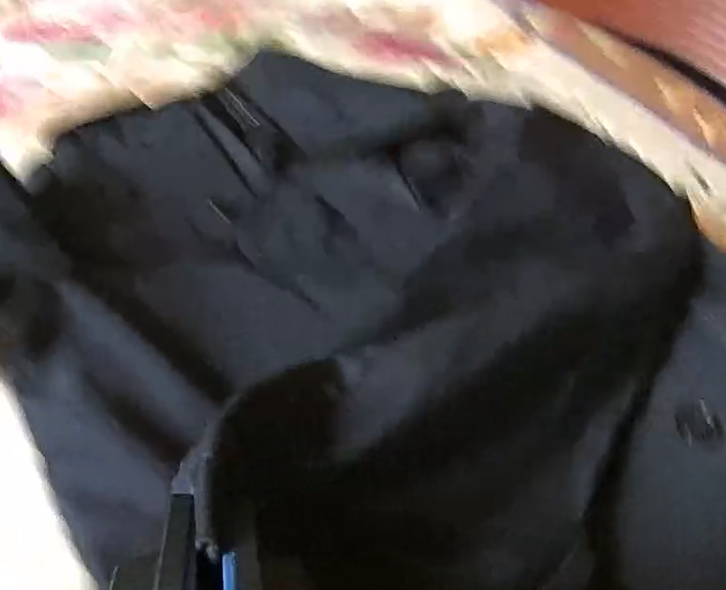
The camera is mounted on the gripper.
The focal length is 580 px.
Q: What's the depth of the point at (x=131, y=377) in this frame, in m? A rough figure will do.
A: 0.19 m.
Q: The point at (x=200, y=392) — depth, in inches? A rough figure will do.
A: The camera is 7 in from the point at (x=200, y=392).
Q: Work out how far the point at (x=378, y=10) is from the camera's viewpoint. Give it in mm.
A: 841 mm, roughly.
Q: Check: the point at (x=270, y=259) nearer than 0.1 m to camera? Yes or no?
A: no
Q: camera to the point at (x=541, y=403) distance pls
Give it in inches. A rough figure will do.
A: It's roughly 8 in from the lens.
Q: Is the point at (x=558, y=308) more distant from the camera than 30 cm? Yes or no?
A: no
